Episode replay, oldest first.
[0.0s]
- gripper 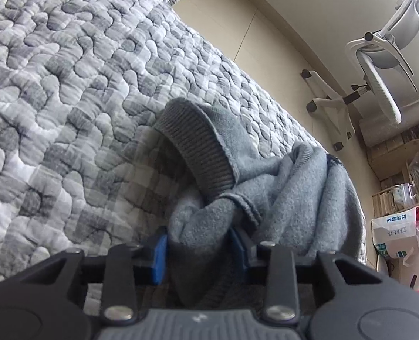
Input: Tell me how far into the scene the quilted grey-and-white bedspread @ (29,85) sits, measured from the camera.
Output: 139 mm
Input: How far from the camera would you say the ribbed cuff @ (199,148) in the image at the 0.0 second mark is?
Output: 173 mm
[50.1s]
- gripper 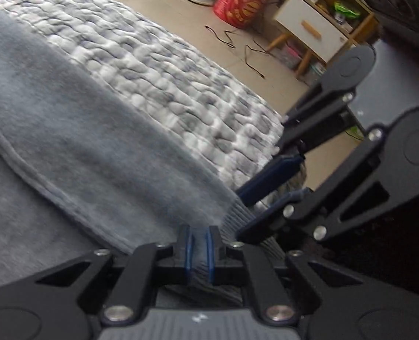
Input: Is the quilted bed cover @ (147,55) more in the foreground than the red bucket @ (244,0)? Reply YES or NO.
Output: YES
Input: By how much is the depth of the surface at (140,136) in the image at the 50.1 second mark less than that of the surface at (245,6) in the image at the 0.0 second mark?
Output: 1415 mm
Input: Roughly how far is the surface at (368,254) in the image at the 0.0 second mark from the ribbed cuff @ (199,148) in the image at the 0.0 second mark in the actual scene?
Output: 1663 mm
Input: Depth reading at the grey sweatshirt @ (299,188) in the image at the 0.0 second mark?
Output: 167 mm
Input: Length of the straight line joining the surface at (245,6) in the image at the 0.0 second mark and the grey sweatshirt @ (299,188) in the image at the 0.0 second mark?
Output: 1792 mm
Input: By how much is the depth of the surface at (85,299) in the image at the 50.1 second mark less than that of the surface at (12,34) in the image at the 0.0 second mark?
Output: 74 mm
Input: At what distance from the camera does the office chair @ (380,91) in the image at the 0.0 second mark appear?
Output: 1264 mm
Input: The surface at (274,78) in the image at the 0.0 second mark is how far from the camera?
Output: 1374 mm
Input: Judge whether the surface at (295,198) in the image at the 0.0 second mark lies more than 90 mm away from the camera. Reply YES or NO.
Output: YES
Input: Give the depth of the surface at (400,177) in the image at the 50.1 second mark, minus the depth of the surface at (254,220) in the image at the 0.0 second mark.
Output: -55 mm
